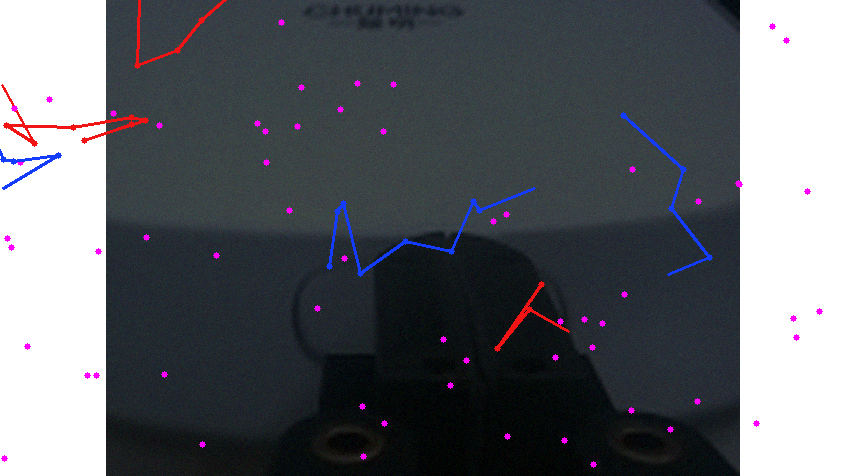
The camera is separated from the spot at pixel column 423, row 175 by 149 millimeters.
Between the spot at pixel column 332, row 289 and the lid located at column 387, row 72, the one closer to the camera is the spot at pixel column 332, row 289.
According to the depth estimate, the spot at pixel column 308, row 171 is 147 millimeters from the camera.
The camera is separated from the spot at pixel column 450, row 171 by 151 millimeters.
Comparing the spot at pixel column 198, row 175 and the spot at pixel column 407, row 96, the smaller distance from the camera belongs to the spot at pixel column 198, row 175.
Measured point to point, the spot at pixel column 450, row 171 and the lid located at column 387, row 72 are 37 millimeters apart.
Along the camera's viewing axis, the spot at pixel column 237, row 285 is 131 millimeters out.
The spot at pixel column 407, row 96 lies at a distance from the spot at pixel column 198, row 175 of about 48 millimeters.
